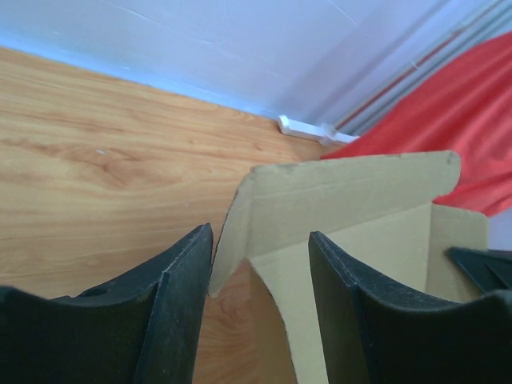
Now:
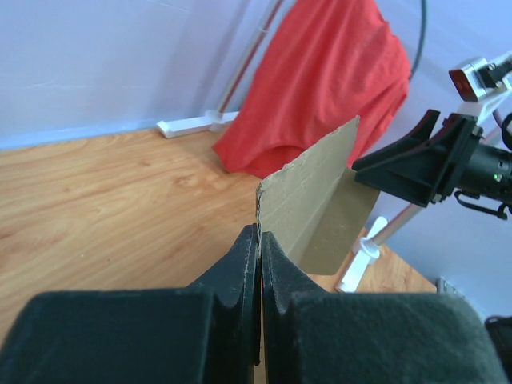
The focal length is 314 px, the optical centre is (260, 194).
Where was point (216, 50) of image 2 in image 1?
[359, 70]
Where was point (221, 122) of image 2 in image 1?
[333, 138]
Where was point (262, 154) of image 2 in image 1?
hidden
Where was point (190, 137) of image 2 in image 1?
[301, 141]
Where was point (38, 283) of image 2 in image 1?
[146, 212]
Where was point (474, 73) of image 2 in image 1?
out of view
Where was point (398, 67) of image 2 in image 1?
out of view
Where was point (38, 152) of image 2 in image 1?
[179, 100]
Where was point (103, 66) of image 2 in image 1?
[263, 46]
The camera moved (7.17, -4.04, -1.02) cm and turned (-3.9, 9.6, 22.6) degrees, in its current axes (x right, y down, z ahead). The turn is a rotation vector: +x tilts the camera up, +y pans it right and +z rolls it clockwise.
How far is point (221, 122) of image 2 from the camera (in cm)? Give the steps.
Same point in image 1: (333, 138)
Lens distortion: small
With the camera's turn undone = (333, 138) rotated by (3.9, -9.6, -22.6) degrees = (250, 104)
Parallax in x = 250 - 221 = 29 px
Pixels from centre = 250 - 260 = -10 px
Depth = (focal length * move right - pixels from centre * move ahead) / parallax = (314 * 7.17 - (-10) * (-1.02)) / 29 = (2251.38 - 10.2) / 29 = 2241.18 / 29 = 77.3 cm
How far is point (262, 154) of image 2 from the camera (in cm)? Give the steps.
Same point in image 1: hidden, so can't triangulate
Depth: about 67.4 cm
